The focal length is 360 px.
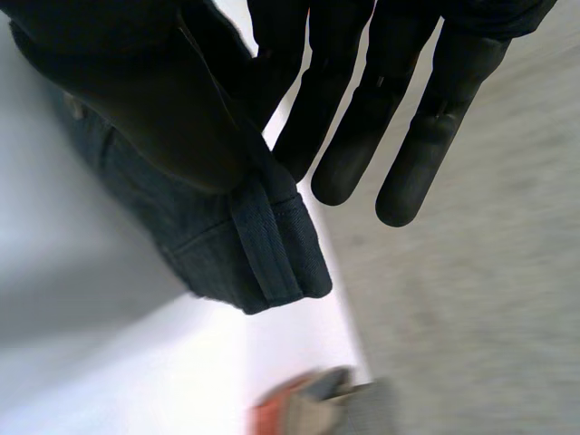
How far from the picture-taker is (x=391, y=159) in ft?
2.41

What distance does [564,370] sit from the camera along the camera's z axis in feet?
1.93

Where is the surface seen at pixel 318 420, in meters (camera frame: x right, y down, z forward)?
(0.033, 0.215, 0.370)

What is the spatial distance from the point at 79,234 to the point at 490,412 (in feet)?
2.39

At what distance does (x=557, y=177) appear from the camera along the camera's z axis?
594 mm

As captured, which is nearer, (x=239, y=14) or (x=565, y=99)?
(x=565, y=99)

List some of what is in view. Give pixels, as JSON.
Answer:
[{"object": "stitched hem band", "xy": [273, 254]}]

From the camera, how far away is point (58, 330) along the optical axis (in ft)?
0.96

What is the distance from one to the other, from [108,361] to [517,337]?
2.127ft

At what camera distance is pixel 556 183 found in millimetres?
595

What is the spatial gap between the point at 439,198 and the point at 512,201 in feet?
0.40

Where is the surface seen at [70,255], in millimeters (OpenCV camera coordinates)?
(-196, 37, 321)

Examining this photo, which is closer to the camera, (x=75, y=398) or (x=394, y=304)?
(x=75, y=398)

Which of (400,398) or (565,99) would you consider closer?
(565,99)

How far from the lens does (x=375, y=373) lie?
749mm

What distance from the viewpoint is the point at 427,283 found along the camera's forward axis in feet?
2.29

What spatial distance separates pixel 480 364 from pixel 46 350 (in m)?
0.68

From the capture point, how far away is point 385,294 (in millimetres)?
740
